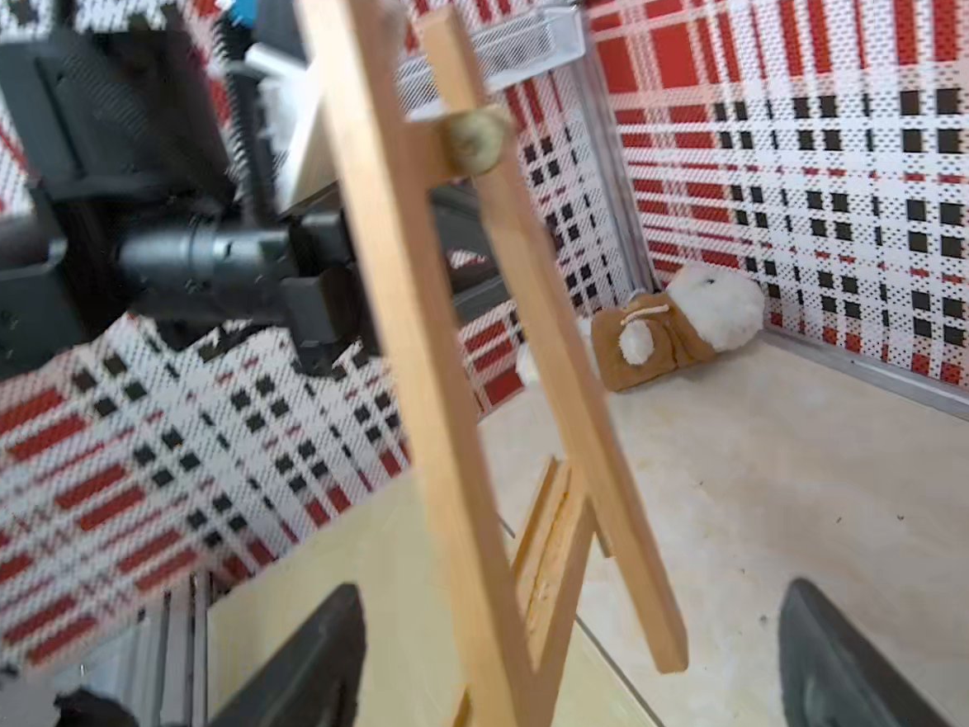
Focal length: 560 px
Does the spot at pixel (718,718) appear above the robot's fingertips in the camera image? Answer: no
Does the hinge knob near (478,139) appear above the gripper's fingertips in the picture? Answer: yes
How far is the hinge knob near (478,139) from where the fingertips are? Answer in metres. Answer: 0.13 m
